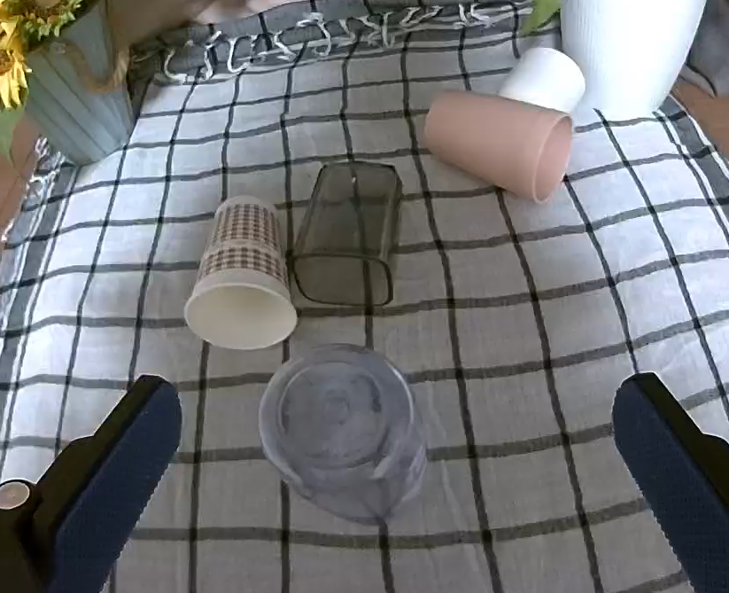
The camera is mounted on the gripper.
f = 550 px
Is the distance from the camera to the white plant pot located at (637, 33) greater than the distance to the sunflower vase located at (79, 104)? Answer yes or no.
no
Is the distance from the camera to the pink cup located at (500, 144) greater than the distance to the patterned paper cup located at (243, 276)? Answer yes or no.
yes
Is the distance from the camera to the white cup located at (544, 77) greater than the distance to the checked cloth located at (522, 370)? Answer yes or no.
yes
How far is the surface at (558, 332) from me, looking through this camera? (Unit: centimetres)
It's roughly 35.3 centimetres from the lens.
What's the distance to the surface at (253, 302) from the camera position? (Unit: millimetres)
The surface at (253, 302) sits about 344 millimetres away.
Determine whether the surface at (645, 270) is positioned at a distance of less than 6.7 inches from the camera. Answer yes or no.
no
